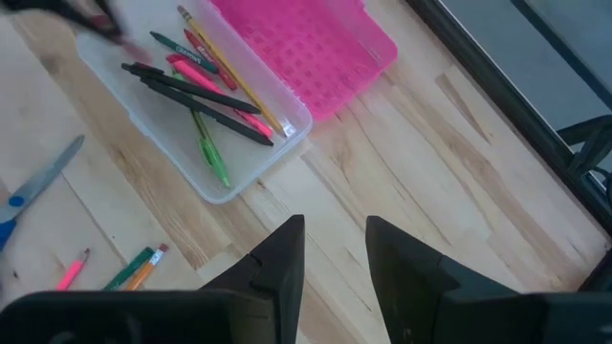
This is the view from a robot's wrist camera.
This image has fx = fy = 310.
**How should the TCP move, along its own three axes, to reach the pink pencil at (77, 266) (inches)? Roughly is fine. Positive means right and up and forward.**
-9, -5, 5

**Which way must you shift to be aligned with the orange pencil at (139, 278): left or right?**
left

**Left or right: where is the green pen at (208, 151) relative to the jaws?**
left

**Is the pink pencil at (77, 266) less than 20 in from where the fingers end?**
Yes.

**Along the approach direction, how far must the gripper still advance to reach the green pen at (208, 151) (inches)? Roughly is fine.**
8

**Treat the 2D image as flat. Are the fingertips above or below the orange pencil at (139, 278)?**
Above.

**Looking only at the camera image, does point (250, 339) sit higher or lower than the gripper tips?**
Lower.

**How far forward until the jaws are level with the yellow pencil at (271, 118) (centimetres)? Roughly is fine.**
24

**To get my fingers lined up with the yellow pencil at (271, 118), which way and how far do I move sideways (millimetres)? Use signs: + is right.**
-50

